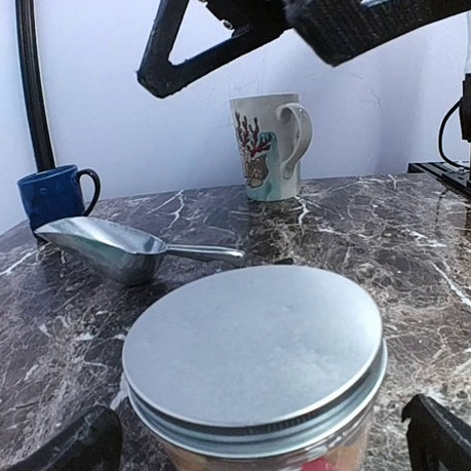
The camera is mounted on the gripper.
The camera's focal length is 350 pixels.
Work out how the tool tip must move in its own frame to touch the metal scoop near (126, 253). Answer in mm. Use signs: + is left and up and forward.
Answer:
[+102, -26, +165]
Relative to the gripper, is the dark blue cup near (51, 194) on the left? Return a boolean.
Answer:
True
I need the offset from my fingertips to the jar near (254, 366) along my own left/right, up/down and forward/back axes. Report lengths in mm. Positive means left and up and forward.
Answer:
[+3, +21, +4]
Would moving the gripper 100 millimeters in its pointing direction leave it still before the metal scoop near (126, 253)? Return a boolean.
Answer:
True
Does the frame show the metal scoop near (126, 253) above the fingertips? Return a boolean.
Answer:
True
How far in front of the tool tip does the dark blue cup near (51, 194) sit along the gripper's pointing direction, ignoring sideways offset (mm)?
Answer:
323
